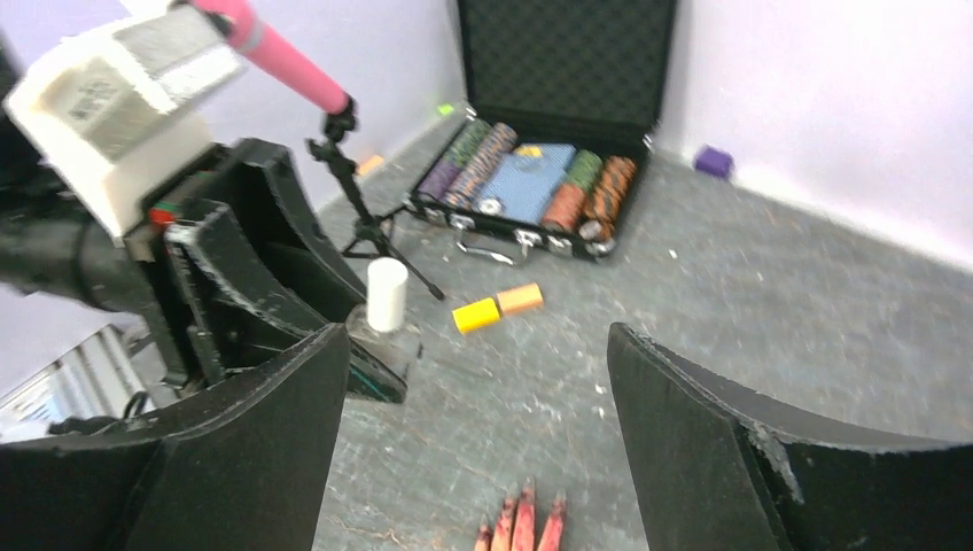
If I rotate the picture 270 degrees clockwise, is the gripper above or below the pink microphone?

above

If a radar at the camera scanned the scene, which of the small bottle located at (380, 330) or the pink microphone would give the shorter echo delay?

the small bottle

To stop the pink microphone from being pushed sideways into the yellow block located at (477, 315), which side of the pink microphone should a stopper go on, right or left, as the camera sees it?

right

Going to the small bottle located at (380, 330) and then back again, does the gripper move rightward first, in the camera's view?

no

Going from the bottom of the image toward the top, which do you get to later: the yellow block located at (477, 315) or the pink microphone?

the pink microphone

